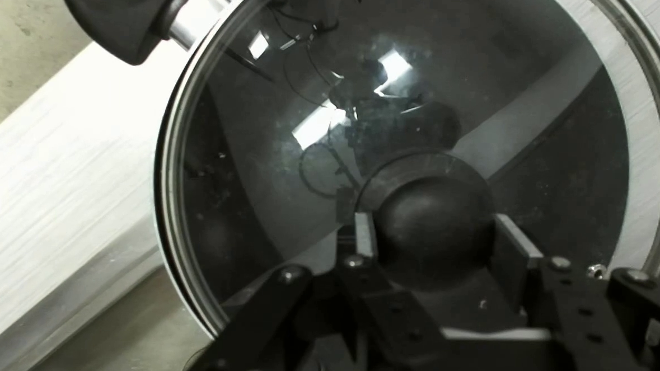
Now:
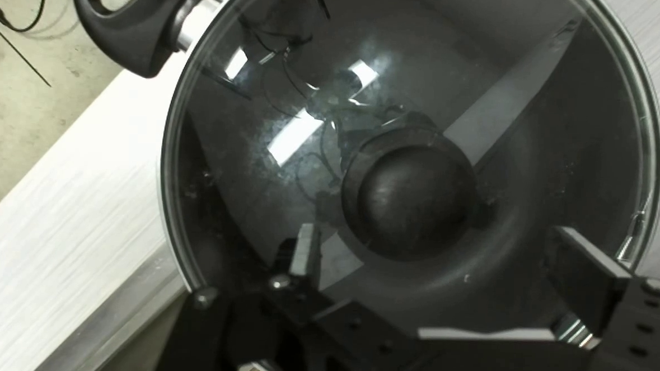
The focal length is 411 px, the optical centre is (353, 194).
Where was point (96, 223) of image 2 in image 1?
[47, 210]
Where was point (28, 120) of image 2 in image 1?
out of view
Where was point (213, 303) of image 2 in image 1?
on the gripper
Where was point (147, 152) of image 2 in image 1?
[108, 139]
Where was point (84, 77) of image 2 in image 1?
[36, 36]
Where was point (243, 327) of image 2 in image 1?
on the gripper
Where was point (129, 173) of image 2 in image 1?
[86, 160]
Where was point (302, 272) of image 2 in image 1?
on the gripper
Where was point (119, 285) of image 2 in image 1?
[69, 276]
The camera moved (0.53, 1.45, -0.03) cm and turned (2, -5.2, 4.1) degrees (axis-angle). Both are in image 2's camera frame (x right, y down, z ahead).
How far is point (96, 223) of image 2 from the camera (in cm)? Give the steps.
In image 1: (47, 210)
Lens distortion: small
With the camera's turn undone = (47, 210) rotated by (-2, 5.2, -4.1) degrees = (103, 242)
Disparity in y = 242 − 223 = 19 px
Pixels from centre = 242 − 194 = 48 px
Depth = (focal length × move down − pixels from centre × move ahead) ÷ disparity = (411 × 1.45 − 48 × (-0.03)) ÷ 19 = (595.95 − (-1.44)) ÷ 19 = 597.39 ÷ 19 = 31.4 cm
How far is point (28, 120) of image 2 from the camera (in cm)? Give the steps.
In image 1: out of view, so can't triangulate
Estimated depth ≈ 118.7 cm
